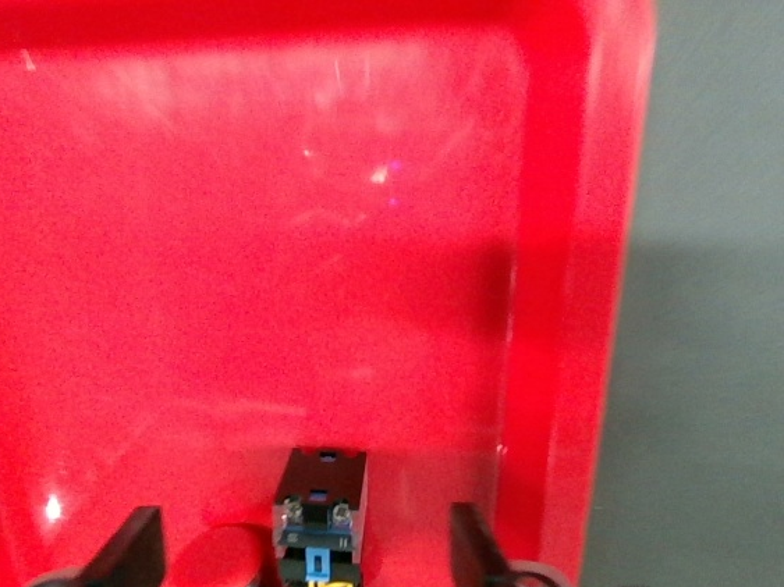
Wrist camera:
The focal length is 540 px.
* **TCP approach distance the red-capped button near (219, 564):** 0.047 metres
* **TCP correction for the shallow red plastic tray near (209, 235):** 0.036 metres to the left and 0.096 metres up
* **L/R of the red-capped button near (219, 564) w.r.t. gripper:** left
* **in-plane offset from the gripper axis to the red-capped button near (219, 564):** 0.039 metres to the left and 0.032 metres down
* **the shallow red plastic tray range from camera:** 0.187 metres
